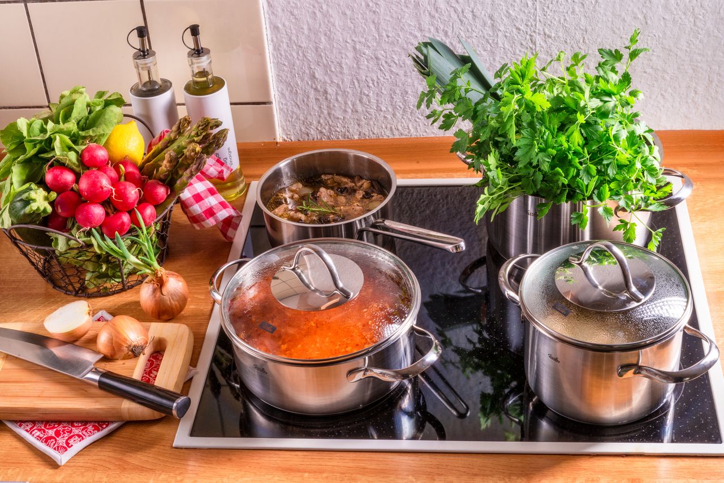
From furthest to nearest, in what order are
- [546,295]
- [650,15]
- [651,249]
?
[650,15], [651,249], [546,295]

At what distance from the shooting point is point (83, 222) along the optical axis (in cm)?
99

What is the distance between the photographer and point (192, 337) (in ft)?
3.30

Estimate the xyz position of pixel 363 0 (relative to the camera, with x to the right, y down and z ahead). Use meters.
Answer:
(0.00, -0.44, 1.28)

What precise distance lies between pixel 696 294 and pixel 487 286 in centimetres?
30

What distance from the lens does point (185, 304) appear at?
1.08 meters

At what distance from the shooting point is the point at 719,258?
109cm

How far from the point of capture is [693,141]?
4.43 ft

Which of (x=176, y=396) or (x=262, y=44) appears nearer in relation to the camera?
(x=176, y=396)

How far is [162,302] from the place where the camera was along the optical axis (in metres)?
1.04

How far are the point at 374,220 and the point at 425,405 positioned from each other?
0.30 metres

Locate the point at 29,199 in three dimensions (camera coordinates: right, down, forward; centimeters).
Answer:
(-46, -6, 98)

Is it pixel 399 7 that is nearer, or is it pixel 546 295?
pixel 546 295

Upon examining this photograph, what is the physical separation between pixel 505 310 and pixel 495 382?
0.49ft

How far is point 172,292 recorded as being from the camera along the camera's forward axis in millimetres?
1043

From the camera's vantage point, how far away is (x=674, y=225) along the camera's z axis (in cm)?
116

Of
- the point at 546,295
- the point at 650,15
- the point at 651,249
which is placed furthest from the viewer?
the point at 650,15

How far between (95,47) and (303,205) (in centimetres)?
56

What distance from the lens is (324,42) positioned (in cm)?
133

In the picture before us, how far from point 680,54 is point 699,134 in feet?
0.55

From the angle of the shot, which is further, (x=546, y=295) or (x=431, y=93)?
(x=431, y=93)

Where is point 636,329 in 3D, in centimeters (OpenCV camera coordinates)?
(30, 10, 78)

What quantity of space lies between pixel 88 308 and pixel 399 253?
49cm
